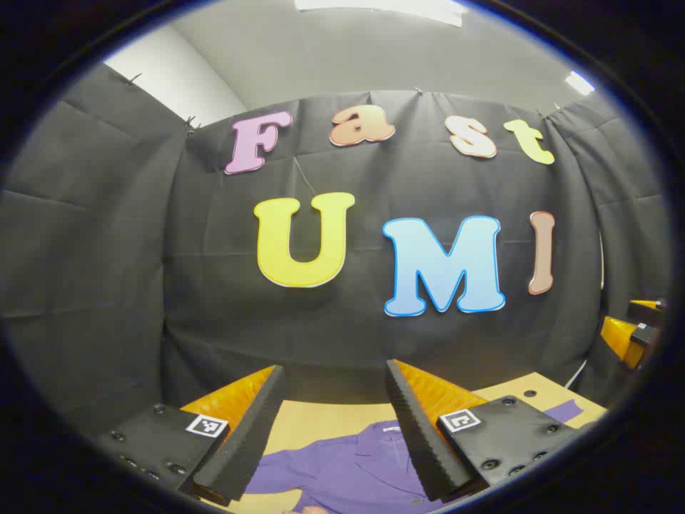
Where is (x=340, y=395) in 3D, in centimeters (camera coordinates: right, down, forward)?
(0.1, 53.9, 65.4)

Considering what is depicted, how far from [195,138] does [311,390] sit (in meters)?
1.697

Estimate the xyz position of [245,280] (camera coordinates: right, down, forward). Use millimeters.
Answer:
(-369, 102, 805)

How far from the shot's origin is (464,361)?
0.630 meters

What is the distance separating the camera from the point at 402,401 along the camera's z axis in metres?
0.099

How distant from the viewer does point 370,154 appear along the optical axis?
0.831 meters

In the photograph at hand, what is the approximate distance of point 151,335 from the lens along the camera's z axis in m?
0.747

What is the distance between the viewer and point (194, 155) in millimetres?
1038

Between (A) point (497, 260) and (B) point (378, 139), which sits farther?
(B) point (378, 139)

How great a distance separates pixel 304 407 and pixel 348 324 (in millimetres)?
391

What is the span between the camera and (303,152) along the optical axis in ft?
2.955

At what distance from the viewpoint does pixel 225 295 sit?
2.644ft

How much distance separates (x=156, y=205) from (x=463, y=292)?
1494mm

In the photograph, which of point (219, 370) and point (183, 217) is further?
point (183, 217)

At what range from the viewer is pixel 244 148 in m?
0.976

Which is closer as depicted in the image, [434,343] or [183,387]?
[434,343]

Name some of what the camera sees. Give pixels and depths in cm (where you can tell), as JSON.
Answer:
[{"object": "wooden table", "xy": [331, 417], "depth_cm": 56.9}, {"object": "purple collared garment", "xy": [345, 467]}]

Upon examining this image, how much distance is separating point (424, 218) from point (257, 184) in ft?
2.296
